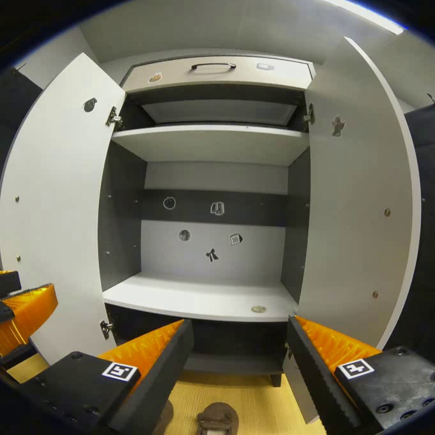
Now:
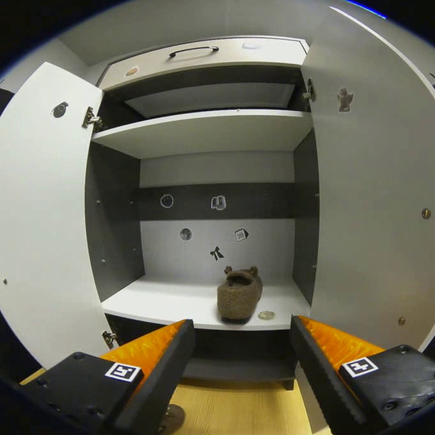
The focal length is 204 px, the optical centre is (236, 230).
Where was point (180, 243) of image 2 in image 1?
[178, 243]
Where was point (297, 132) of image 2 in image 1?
[294, 150]
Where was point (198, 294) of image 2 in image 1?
[194, 291]
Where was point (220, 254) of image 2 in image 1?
[215, 256]
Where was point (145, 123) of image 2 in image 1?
[162, 129]
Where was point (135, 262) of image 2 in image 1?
[133, 259]
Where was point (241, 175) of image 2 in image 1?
[240, 184]
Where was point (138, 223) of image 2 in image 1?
[140, 221]
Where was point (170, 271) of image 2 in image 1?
[167, 268]
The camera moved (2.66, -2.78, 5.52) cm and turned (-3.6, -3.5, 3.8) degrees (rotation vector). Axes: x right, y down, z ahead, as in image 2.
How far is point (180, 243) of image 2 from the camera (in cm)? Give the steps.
Match in image 1: (178, 243)
Lens distortion: small
Corrected for the turn = (178, 243) rotated by (3.6, 3.5, -3.8) degrees = (192, 233)
Shift in x = 192 - 180 = 12 px
Pixels from centre = 192 - 236 = -44 px
Depth = (focal length * move right - pixels from centre * move ahead) / shift = (204 * 2.66 - (-44) * 5.52) / 12 = (542.64 - (-242.88)) / 12 = 785.52 / 12 = 65.5 cm
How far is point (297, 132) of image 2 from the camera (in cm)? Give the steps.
Match in image 1: (294, 150)
Lens distortion: too large to triangulate
Depth: about 40.7 cm
